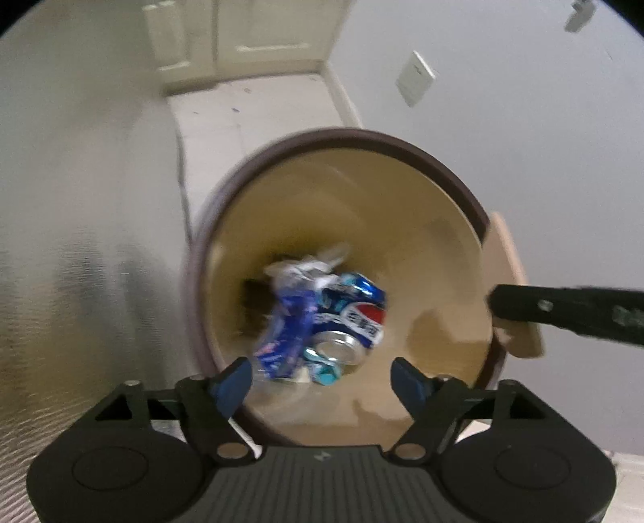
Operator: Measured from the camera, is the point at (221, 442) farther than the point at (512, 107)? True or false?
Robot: False
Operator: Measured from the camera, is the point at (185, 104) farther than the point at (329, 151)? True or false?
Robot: True
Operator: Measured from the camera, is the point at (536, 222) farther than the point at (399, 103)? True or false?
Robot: False
